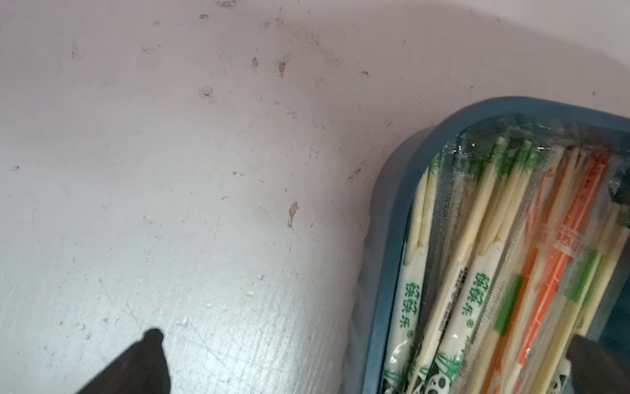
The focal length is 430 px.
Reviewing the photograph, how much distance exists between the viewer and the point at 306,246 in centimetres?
20.5

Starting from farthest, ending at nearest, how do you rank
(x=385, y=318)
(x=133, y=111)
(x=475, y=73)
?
(x=475, y=73)
(x=133, y=111)
(x=385, y=318)

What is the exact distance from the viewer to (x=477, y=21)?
20.1 centimetres

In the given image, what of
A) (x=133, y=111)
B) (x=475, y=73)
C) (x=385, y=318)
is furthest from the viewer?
(x=475, y=73)

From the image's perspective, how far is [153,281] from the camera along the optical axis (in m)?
0.197

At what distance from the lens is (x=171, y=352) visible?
203mm

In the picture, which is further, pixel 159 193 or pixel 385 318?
pixel 159 193

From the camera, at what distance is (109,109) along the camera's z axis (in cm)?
18.3

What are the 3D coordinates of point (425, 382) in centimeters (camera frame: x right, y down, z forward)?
(5.2, 7.8, 20.4)

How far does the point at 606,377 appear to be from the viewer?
0.265ft

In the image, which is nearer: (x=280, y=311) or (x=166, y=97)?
(x=166, y=97)

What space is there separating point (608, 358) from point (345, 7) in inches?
6.37

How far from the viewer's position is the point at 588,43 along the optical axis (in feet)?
0.699

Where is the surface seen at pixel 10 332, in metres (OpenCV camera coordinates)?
(-0.119, 0.048, 0.192)

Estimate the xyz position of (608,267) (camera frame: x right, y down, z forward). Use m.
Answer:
(0.154, 0.035, 0.216)

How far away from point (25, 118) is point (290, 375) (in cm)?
15.2

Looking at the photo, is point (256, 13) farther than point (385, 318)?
Yes

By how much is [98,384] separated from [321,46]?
146 mm

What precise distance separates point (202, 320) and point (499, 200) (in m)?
0.146

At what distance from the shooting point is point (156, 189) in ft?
0.626

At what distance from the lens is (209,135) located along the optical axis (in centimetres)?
19.1

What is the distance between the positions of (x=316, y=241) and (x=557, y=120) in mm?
116

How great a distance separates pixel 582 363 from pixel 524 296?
12.9 cm
